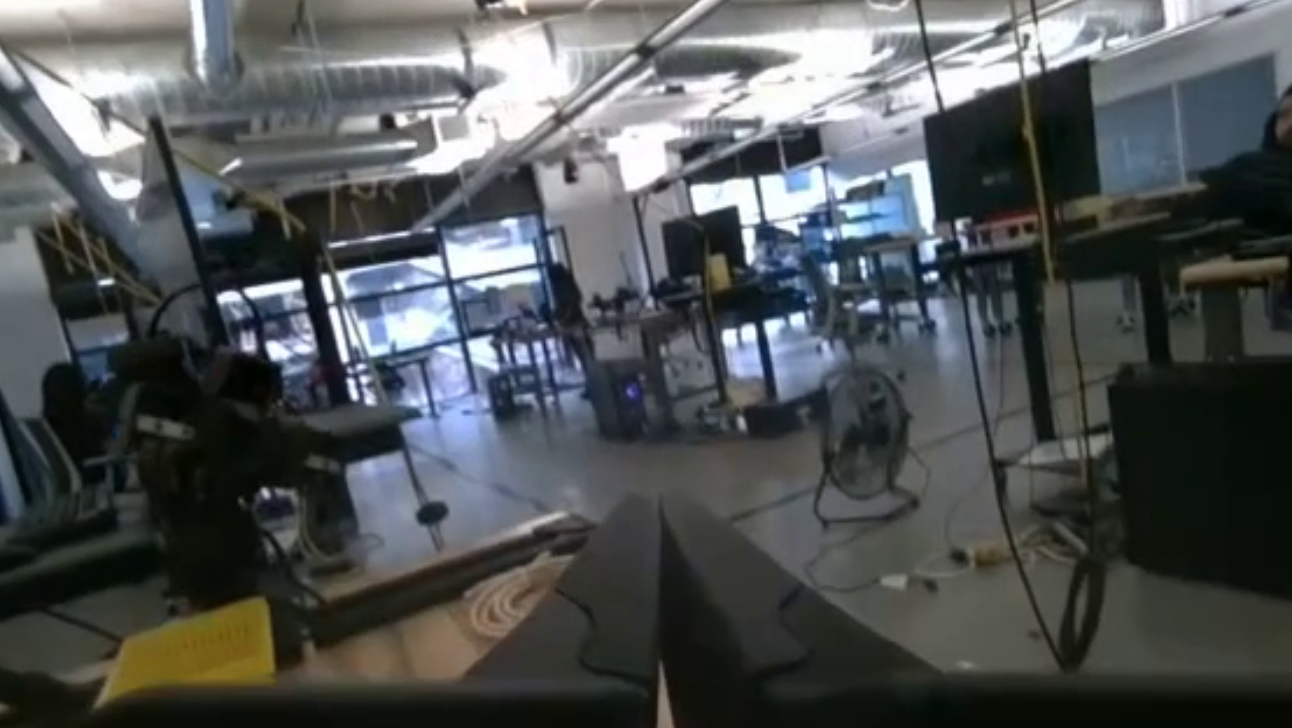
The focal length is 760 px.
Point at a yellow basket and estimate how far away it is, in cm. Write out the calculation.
Pixel: (211, 647)
Endpoints: (117, 658), (272, 638)
Size in the image = sqrt((272 - 117)**2 + (658 - 638)**2) = 156 px
Physical size ~ 12.2 cm
Depth = focal length * physical size / size in the image = 760 * 12.2 / 156 = 59.4 cm
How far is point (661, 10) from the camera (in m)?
4.57
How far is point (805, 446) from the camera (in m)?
4.45
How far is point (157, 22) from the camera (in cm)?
368.4
